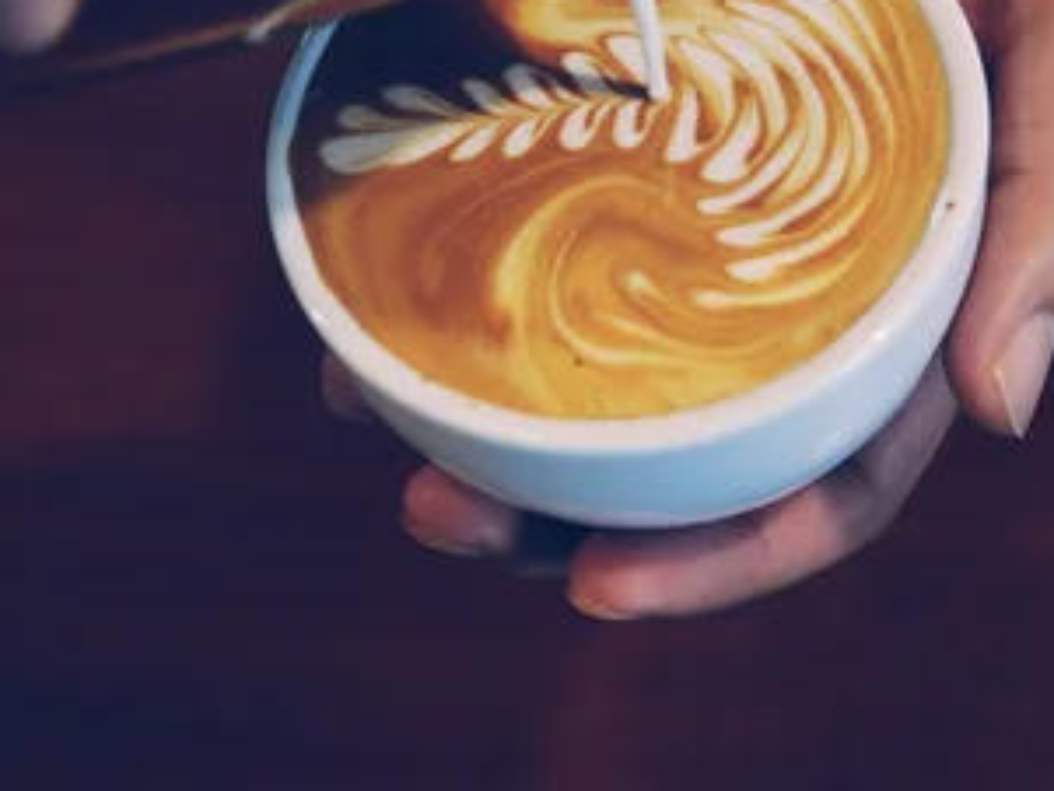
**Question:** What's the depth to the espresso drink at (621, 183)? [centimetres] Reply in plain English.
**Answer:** 45 cm or so.

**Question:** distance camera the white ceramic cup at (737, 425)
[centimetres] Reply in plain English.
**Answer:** Roughly 41 cm from the viewpoint.

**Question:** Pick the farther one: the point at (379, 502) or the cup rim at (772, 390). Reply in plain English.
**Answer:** Looks like the point at (379, 502).

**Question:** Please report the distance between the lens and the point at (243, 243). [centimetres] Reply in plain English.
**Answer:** The point at (243, 243) sits about 53 cm away.

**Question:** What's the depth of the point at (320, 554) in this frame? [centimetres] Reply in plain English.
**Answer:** 50 cm from the camera.

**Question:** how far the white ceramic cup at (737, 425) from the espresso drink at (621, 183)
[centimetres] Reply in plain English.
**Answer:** I'd say 5 cm.

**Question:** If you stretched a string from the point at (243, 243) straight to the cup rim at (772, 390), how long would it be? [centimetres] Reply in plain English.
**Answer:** Just about 15 cm.

